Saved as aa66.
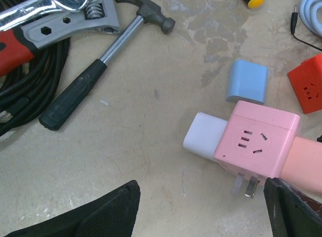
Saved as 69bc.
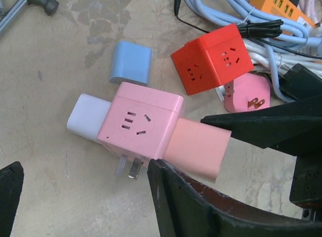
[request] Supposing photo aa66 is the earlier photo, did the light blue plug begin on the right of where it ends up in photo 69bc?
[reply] yes
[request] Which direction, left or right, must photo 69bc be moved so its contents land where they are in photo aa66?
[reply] right
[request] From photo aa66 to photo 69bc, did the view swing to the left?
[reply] no
